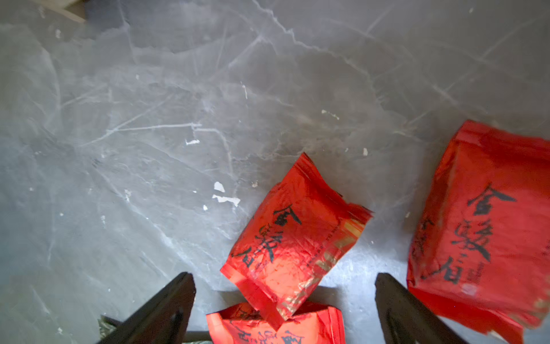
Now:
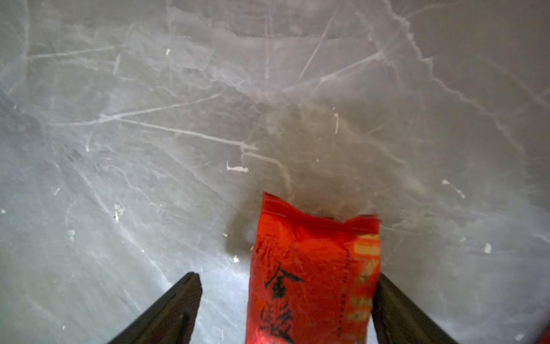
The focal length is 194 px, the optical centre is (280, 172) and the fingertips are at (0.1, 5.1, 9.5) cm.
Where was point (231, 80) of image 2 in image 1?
[176, 83]
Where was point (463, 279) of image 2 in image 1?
[355, 180]
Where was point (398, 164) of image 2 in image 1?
[290, 108]
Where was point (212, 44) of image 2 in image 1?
[161, 63]
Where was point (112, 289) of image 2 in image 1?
[134, 252]
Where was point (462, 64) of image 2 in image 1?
[312, 26]
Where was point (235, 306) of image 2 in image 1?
[211, 243]
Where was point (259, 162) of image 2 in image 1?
[204, 133]
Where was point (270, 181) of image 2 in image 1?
[214, 145]
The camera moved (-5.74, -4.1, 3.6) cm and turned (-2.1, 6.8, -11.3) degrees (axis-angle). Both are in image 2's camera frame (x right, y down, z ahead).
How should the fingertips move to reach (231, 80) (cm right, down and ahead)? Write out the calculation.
Match in image 1: (176, 83)
Lens distortion: small
Corrected for the turn = (176, 83) rotated by (2.1, -6.8, 11.3) degrees = (165, 45)
Parallax in x = 165 − 231 = -66 px
Pixels from centre = 165 − 280 = -115 px
Depth = (focal length × move right − pixels from centre × move ahead) / parallax = (194 × (-5.74) − (-115) × 3.6) / (-66) = (-1113.56 − (-414)) / (-66) = -699.56 / (-66) = 10.6 cm
Right of the camera ≈ -2.7 cm
Down from the camera ≈ -4.7 cm
From the fingertips = (right, down, depth) − fingertips = (-2.7, -4.7, 10.6) − (0.1, 5.1, 9.5) = (-2.8, -9.8, 1.1) cm
If I closed now, would that point be between the fingertips? no
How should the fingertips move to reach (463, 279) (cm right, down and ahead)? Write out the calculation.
Match in image 1: (355, 180)
Lens distortion: small
Corrected for the turn = (355, 180) rotated by (2.1, -6.8, 11.3) degrees = (327, 185)
Parallax in x = 327 − 463 = -136 px
Pixels from centre = 327 − 280 = 47 px
Depth = (focal length × move right − pixels from centre × move ahead) / parallax = (194 × (-5.74) − 47 × 3.6) / (-136) = (-1113.56 − 169.2) / (-136) = -1282.76 / (-136) = 9.4 cm
Right of the camera ≈ 8.9 cm
Down from the camera ≈ 4.9 cm
From the fingertips = (right, down, depth) − fingertips = (8.9, 4.9, 9.4) − (0.1, 5.1, 9.5) = (8.8, -0.2, -0.1) cm
If I closed now, would that point be between the fingertips? no
